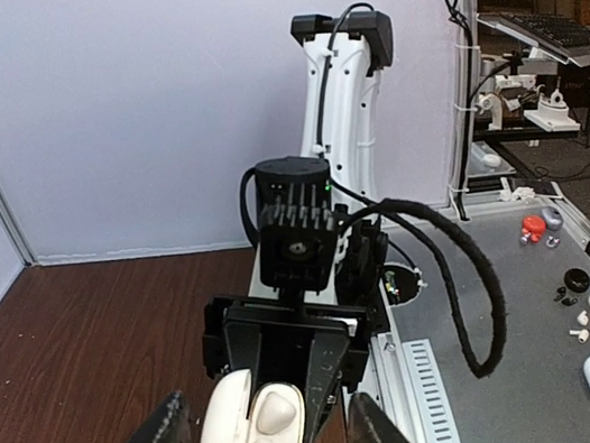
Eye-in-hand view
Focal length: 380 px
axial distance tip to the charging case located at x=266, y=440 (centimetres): 2.3
